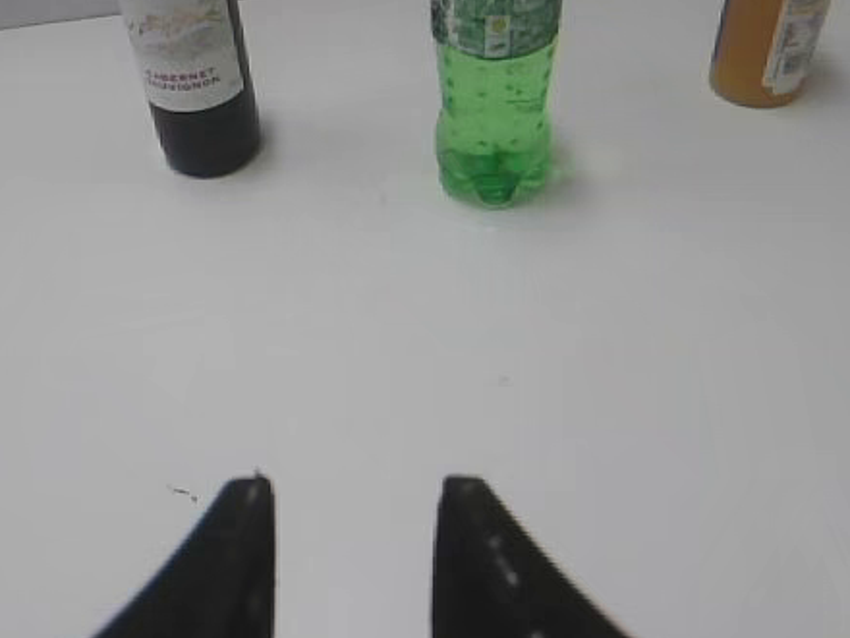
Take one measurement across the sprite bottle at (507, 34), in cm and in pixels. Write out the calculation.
Real size ~ 5.8 cm
Opposite edges: (435, 34), (557, 34)
Size in pixels = 557 - 435 = 122 px
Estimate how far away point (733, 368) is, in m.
0.436
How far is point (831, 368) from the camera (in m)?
0.432
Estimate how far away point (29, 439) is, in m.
0.436
